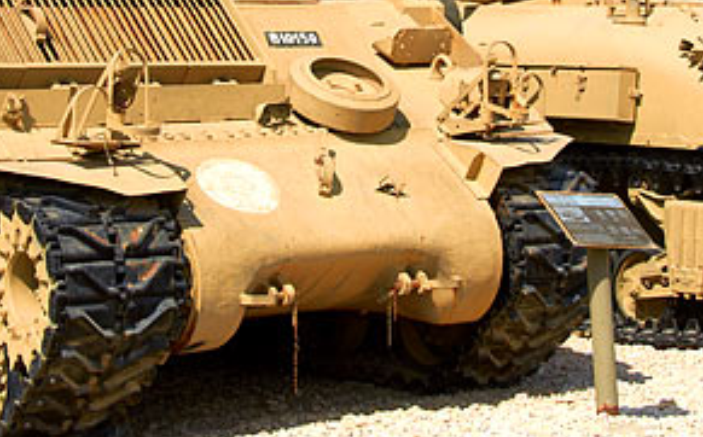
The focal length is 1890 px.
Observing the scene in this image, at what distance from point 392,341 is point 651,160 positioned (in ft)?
11.2

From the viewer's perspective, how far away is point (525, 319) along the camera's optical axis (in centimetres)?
1013

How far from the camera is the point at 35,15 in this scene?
993 centimetres

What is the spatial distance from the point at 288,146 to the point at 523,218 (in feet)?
4.25

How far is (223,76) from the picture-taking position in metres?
10.2

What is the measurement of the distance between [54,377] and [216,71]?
2234 mm

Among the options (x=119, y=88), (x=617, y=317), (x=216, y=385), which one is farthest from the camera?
(x=617, y=317)

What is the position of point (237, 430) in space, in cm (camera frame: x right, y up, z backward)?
(-58, -109, -976)

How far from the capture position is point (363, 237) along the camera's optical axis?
30.5ft

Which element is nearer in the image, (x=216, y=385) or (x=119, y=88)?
(x=119, y=88)

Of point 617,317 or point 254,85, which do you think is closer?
point 254,85

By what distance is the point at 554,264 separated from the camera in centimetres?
1000

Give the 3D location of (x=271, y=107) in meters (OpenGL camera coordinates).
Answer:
(-0.43, 0.60, -10.16)

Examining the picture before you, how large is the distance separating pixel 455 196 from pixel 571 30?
4.58m

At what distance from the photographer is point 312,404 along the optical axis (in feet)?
34.5

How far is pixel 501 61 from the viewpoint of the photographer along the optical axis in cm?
1119

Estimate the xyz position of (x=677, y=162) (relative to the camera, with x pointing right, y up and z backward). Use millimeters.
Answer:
(2308, 394, -13390)

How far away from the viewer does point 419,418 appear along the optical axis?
1003cm

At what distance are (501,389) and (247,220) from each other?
2.39 metres

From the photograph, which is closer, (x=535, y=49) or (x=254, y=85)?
(x=254, y=85)

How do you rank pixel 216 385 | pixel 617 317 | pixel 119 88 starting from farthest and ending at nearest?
pixel 617 317 > pixel 216 385 > pixel 119 88

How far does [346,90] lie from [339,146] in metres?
0.41

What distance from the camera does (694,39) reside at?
44.4 feet
